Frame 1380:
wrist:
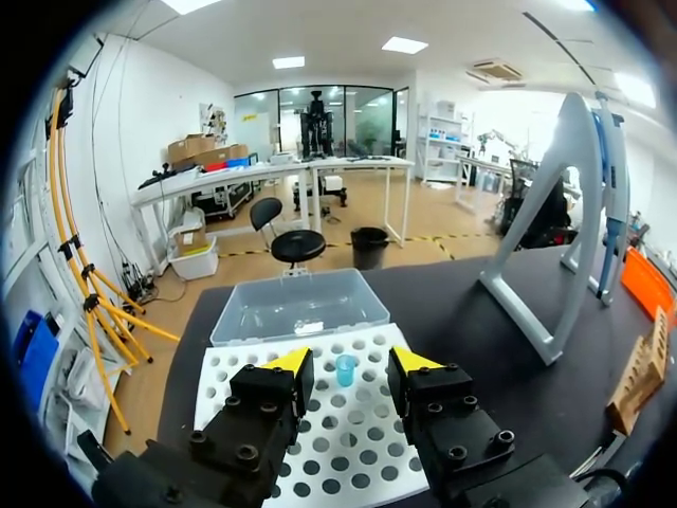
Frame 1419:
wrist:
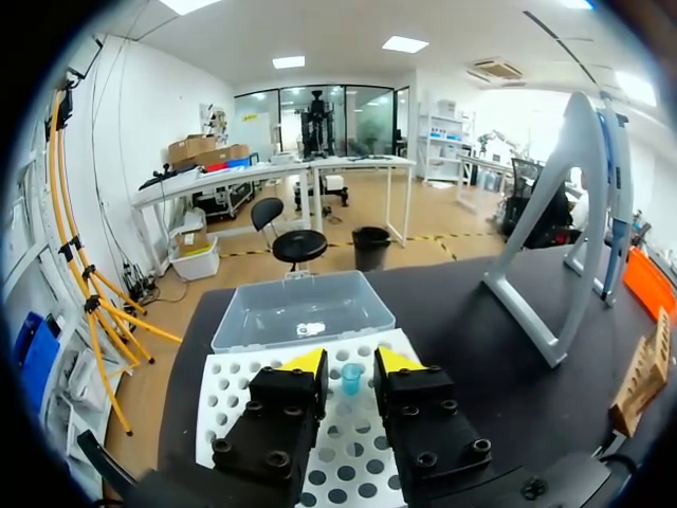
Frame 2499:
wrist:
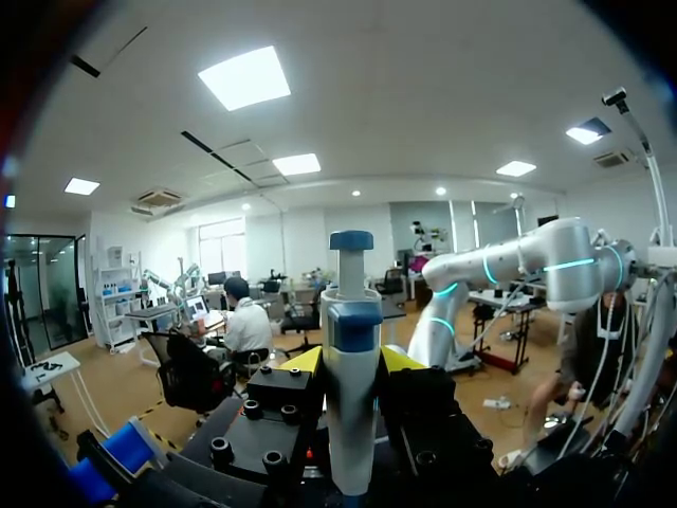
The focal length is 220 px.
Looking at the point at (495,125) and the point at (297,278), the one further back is the point at (297,278).
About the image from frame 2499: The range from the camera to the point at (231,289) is 1.76 meters.
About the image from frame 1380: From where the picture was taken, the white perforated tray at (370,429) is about 0.09 meters away.
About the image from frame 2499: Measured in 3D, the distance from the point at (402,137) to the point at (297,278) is 3.50 meters.
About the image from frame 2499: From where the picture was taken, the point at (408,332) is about 3.42 meters away.
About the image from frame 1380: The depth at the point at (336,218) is 2.54 meters.
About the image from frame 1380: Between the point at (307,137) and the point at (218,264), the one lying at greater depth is the point at (307,137).
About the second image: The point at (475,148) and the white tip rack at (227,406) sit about 5.35 meters from each other.
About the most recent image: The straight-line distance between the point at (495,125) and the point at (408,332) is 3.23 meters.
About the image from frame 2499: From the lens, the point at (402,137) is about 2.36 meters away.
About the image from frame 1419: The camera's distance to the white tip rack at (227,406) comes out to 0.09 meters.
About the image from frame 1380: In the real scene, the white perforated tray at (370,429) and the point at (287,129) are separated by 5.84 meters, point to point.
